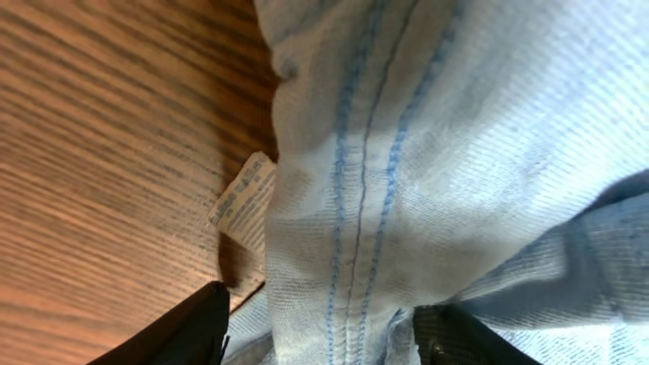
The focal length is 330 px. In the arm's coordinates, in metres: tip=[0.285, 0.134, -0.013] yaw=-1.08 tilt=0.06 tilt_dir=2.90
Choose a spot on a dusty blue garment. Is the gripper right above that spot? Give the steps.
Dusty blue garment: pixel (422, 217)
Going straight down, the gripper lands at: (322, 300)
Gap right in the picture ≈ 0.020 m
Gap up in the picture ≈ 0.038 m
Picture right, in the arm's axes = (cos(yaw), sin(yaw)) = (cos(-1.08), sin(-1.08)) = (0.471, -0.882)
Picture up, in the arm's axes = (-sin(yaw), cos(yaw)) = (0.882, 0.471)
Move = gap right · picture right + gap up · picture up = 0.020 · (0.471, -0.882) + 0.038 · (0.882, 0.471) = (0.043, 0.000) m
New position = tip + move = (0.285, 0.134) + (0.043, 0.000) = (0.328, 0.134) m
Length of the move = √(0.043² + 0.000²) = 0.043 m
Lined up (within 0.02 m)? 0.043 ≥ 0.02, so no
